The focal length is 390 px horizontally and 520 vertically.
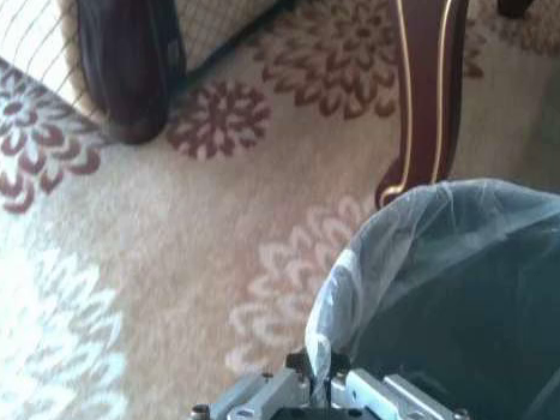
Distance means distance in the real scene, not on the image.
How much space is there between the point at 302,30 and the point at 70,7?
1.907 feet

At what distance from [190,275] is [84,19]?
16.14 inches

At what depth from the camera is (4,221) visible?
710 mm

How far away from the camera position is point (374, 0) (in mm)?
1166

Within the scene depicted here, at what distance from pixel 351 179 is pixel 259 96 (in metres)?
0.292

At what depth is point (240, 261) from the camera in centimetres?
61.8

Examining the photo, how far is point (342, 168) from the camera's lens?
739mm

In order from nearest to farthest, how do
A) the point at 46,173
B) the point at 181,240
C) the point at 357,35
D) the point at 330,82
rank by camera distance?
the point at 181,240 < the point at 46,173 < the point at 330,82 < the point at 357,35

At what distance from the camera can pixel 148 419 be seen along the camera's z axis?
48.1cm

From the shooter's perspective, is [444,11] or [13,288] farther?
[13,288]

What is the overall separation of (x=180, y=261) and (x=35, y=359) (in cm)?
21.9

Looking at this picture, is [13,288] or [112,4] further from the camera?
[112,4]

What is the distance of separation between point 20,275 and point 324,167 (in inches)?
20.74

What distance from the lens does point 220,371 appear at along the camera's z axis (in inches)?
20.11

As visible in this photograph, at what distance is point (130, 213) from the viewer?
693mm

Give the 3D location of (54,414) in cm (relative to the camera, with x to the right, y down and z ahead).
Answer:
(-28.8, 19.6, 49.9)

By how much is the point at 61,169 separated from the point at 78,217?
129 millimetres

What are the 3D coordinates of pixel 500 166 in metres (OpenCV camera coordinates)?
(0.418, -0.062, 0.723)

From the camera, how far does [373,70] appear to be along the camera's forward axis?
95.6 centimetres

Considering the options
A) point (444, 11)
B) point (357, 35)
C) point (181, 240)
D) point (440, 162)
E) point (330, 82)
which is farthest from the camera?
point (357, 35)

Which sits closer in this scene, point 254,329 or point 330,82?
point 254,329

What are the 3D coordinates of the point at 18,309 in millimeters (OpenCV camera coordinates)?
(-391, 112, 592)

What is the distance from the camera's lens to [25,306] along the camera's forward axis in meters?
0.594
